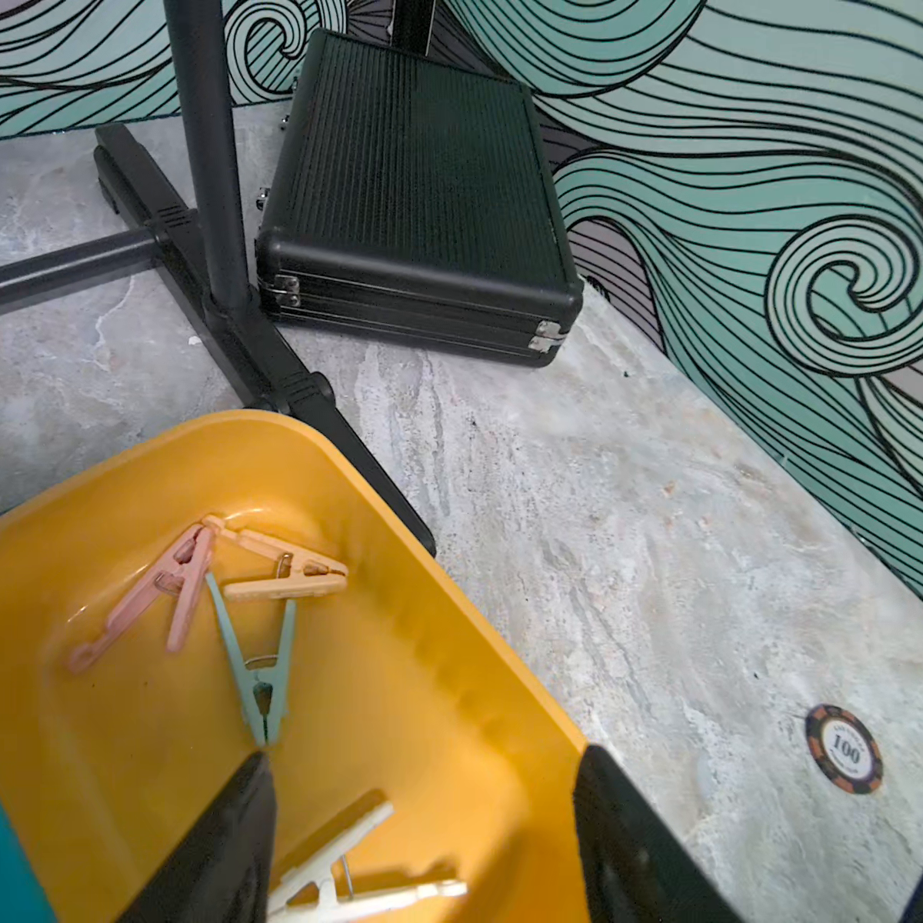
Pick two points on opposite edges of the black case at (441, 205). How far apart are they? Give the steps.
Physical span ≈ 19.8 cm
Edges: (277, 170), (564, 231)
Span in the image = sqrt((564 - 277)^2 + (231 - 170)^2) = 293 px
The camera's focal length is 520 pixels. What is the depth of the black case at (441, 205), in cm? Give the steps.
Distance from the camera = focal length * physical span / span in the image = 520 * 19.8 / 293 = 35.1 cm
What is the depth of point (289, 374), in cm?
29.2
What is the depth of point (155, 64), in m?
0.474
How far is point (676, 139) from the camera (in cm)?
41.3
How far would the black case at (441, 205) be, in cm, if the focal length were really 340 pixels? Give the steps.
Distance from the camera = focal length * physical span / span in the image = 340 * 19.8 / 293 = 23.0 cm
